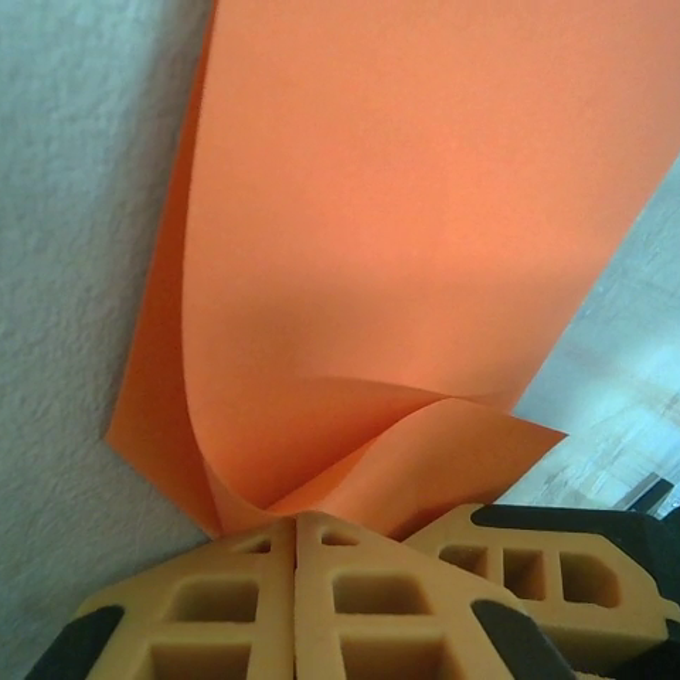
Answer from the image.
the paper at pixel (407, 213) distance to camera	7 centimeters
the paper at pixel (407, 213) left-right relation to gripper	Right
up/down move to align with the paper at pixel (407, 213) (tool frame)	5 centimeters up
